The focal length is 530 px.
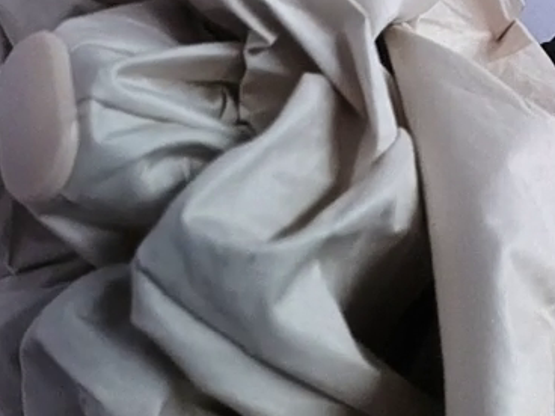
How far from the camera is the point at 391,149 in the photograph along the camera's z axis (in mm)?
66

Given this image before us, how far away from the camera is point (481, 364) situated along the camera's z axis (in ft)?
0.183

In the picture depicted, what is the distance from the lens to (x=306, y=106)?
6.5 cm

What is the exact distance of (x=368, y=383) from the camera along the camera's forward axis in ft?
0.207

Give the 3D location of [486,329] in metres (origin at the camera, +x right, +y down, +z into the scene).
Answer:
(0.024, 0.014, 0.057)

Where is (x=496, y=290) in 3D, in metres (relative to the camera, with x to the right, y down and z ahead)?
(0.025, 0.009, 0.058)

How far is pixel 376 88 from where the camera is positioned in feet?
0.215

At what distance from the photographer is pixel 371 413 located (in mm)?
64

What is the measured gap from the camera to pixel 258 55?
0.230ft

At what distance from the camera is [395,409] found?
65 millimetres

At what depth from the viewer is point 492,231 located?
2.36 inches

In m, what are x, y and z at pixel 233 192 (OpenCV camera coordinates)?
(-0.005, -0.002, 0.060)
